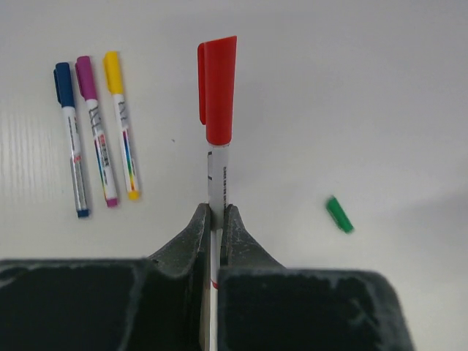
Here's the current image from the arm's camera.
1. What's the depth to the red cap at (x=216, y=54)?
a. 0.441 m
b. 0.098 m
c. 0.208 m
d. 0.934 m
b
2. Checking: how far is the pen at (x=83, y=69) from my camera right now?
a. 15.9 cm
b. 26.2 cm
b
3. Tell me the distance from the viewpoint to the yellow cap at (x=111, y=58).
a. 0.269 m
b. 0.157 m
a
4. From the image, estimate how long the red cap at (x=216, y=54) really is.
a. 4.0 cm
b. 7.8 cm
a
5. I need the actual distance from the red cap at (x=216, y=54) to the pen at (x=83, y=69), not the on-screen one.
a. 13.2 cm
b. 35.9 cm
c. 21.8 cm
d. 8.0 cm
c
